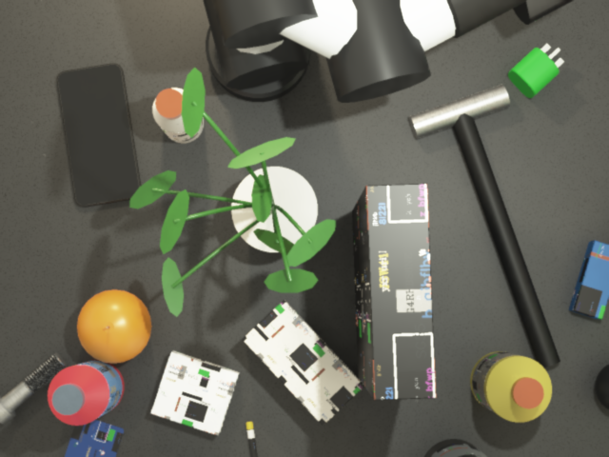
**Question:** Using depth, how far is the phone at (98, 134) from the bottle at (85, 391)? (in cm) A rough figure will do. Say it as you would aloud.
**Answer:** Thirty-one centimetres.

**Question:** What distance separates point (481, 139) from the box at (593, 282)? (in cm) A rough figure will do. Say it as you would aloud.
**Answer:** Twenty centimetres.

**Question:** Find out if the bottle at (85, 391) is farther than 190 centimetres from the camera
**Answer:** No.

